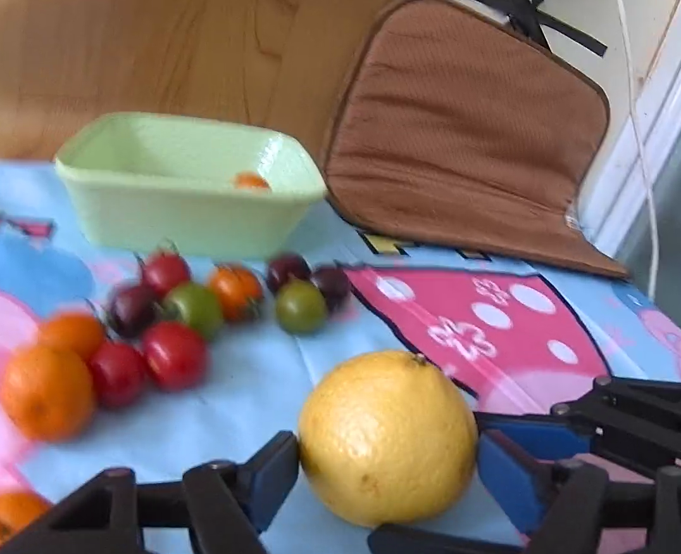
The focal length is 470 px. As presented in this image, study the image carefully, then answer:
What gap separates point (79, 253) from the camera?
258mm

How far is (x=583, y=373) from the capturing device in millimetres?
287

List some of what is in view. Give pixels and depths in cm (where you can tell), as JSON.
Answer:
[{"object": "green basket", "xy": [181, 212], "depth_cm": 26.0}, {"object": "small orange fruit", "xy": [251, 180]}, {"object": "brown cushion", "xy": [466, 129], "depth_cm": 51.5}, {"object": "large yellow citrus", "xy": [387, 437], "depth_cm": 12.9}]

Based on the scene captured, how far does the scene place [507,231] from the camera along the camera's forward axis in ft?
1.59

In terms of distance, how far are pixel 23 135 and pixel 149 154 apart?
155 mm

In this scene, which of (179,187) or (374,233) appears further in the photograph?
(374,233)

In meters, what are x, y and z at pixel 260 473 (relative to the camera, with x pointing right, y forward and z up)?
(-0.021, 0.108, -0.047)

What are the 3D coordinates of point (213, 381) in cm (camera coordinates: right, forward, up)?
(-5.7, 20.2, -4.5)

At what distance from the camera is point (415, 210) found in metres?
0.44

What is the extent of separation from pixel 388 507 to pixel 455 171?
0.47 metres

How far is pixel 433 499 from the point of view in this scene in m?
0.13

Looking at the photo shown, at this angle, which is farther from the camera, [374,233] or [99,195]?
[374,233]

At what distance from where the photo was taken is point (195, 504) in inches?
3.15

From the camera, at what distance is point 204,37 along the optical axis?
0.40m

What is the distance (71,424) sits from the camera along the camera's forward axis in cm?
14.6

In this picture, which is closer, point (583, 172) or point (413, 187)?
point (413, 187)

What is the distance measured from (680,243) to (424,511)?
2.003 feet

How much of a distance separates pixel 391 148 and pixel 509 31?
7.77 inches
